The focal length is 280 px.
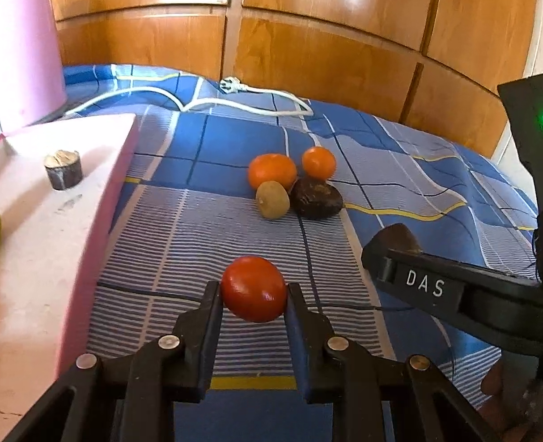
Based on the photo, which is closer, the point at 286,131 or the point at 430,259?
the point at 430,259

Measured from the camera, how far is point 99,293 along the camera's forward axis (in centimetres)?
12.9

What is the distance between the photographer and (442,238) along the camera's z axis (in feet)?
0.77

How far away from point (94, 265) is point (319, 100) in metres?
0.50

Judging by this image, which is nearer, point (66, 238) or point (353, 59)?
point (66, 238)

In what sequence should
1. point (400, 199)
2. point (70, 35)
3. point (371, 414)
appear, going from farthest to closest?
point (70, 35) → point (400, 199) → point (371, 414)

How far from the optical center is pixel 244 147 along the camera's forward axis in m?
0.29

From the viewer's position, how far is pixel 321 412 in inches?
4.22

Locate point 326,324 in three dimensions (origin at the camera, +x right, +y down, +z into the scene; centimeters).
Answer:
(2.0, 3.7, 9.2)

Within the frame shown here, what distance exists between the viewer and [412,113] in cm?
53.2

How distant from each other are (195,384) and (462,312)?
8.5cm

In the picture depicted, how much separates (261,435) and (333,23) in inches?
22.27

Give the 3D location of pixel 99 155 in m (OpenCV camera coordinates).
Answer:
(-0.168, -0.065, 0.228)

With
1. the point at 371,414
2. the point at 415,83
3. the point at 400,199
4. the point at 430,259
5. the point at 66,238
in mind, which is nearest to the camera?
the point at 371,414

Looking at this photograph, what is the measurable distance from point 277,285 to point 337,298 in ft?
0.23

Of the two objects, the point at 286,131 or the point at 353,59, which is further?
the point at 353,59

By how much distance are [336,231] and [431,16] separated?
0.55 m

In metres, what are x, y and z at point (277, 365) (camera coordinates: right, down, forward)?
(0.004, 0.071, 0.123)

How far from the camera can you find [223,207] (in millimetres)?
215

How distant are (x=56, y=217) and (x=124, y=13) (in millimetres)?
431

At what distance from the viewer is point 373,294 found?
6.77 inches

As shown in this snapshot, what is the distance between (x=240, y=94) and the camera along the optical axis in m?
0.41

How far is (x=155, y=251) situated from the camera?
16.5 cm
